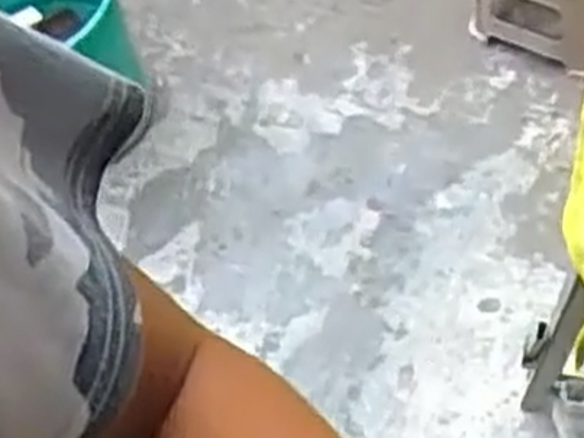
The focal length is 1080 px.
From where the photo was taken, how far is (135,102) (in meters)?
0.343

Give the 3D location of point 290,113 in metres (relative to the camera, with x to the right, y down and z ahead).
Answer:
(0.000, -0.153, 1.603)

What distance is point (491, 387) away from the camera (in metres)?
1.363

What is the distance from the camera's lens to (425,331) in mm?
1431

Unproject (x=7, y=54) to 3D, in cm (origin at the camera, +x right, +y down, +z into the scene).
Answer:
(-7.0, -4.3, 29.7)

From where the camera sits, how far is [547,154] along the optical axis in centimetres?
150.2

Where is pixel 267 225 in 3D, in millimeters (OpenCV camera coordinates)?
(-29, 7, 1550)

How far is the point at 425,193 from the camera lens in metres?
1.538

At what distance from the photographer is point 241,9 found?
5.736ft

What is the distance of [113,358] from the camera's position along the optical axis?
31.6 centimetres

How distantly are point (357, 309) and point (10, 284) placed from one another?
119.0cm

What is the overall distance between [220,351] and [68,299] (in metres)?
0.084

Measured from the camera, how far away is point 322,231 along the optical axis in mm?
1523

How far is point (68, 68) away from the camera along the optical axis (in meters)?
0.315

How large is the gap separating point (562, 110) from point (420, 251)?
0.306 m

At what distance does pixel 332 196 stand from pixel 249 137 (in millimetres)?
146
